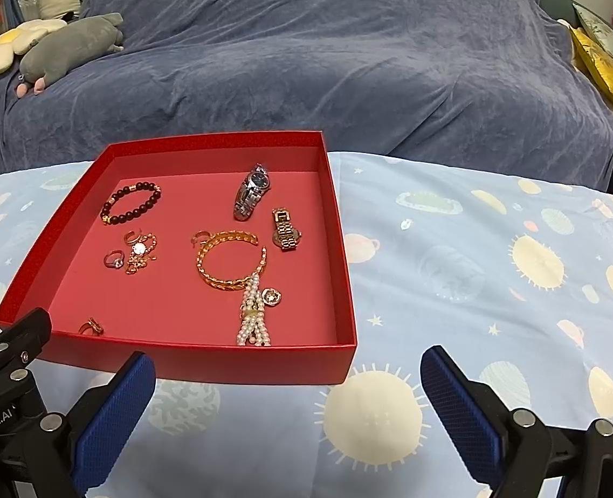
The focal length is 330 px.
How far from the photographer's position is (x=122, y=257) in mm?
256

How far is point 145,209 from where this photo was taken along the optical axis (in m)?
0.302

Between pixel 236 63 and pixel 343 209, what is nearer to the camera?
pixel 343 209

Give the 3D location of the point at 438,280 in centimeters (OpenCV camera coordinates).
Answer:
(10.4, 2.4, 24.8)

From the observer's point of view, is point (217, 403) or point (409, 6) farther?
point (409, 6)

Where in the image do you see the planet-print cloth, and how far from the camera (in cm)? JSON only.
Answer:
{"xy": [474, 249], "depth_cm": 27.3}

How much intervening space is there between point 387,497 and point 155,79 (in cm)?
92.4

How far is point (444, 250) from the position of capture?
0.263 meters

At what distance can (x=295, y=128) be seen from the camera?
75.6cm

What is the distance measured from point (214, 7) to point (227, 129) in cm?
59.2

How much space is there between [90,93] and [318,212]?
2.722ft

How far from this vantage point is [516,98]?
69.8cm

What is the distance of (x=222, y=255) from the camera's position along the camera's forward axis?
26.6 cm

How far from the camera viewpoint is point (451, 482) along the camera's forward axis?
0.144m

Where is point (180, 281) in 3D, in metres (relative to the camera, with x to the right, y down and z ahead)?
(-0.098, 0.025, 0.245)

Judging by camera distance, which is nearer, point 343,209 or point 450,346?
point 450,346

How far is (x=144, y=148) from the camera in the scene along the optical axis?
32.0cm

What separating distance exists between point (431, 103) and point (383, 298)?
0.666 meters
